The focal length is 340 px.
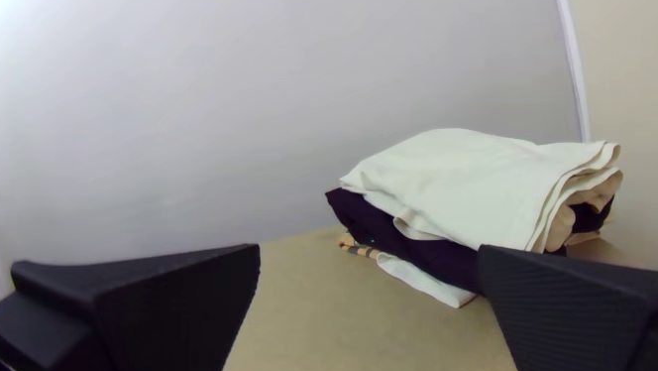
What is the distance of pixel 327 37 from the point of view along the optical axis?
58.1cm

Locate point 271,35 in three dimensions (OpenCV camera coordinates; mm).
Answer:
(-114, -274, 581)

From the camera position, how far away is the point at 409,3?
1.830 feet

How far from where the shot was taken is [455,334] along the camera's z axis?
0.25m

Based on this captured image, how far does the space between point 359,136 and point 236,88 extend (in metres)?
0.25

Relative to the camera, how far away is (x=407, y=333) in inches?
10.76

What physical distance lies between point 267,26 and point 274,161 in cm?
25.5

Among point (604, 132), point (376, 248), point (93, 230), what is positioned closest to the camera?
point (376, 248)

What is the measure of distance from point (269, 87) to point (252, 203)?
226 mm

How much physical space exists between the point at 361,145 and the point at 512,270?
0.56m

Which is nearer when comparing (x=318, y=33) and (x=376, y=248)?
(x=376, y=248)

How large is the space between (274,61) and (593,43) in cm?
65.1

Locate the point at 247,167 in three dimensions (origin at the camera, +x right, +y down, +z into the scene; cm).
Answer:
(-15.9, -3.4, 64.7)

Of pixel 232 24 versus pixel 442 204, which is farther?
pixel 232 24

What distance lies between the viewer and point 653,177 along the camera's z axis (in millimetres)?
445

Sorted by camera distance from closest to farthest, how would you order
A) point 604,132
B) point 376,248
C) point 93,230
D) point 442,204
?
point 442,204 < point 376,248 < point 604,132 < point 93,230

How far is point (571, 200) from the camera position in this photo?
0.21 m

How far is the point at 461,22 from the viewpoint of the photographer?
564mm

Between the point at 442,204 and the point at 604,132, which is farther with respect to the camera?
the point at 604,132

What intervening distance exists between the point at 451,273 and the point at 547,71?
561 millimetres

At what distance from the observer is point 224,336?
0.268 feet

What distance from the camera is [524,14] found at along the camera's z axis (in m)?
0.55

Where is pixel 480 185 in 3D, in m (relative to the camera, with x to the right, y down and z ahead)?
(0.130, 0.001, 0.274)
